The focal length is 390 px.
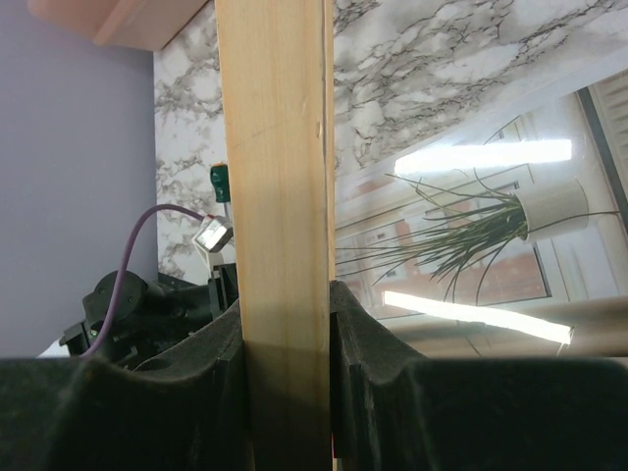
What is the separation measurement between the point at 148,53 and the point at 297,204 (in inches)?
36.09

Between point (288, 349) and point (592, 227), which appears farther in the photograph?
point (592, 227)

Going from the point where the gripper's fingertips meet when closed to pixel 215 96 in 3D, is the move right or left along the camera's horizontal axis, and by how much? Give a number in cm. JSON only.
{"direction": "left", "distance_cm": 16.1}

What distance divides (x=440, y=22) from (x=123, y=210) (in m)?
0.711

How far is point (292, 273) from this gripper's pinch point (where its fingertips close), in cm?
6.6

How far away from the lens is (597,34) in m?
0.285

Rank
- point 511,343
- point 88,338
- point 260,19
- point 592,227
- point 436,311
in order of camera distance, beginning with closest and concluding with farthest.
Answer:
point 260,19
point 592,227
point 511,343
point 436,311
point 88,338

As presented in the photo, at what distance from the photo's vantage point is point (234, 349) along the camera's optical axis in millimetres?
81

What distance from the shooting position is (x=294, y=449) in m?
0.093

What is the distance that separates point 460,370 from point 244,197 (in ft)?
0.191

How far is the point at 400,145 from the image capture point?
0.407m

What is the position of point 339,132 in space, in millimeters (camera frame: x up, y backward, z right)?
(125, -461, 27)

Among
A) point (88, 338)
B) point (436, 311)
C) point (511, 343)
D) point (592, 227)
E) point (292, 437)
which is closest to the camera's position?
point (292, 437)

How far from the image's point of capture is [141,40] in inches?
27.10

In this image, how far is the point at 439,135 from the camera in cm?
37.1

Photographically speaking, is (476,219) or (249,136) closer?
(249,136)

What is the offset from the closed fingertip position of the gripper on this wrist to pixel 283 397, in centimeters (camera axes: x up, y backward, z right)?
(-1.8, 5.8, -0.2)

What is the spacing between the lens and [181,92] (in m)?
0.710

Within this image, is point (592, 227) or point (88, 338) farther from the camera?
point (88, 338)

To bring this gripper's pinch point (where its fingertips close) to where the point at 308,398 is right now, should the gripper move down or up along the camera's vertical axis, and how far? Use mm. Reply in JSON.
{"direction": "down", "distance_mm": 18}

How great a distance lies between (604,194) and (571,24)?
136 mm

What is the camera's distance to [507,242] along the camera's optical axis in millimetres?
334

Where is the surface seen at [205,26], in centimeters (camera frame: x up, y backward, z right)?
(35.6, -64.2, -18.7)

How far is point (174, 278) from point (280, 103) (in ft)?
2.509

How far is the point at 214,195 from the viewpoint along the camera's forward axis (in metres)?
0.655

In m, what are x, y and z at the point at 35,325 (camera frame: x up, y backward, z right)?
(-0.166, -0.720, -0.531)

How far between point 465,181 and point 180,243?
22.41 inches
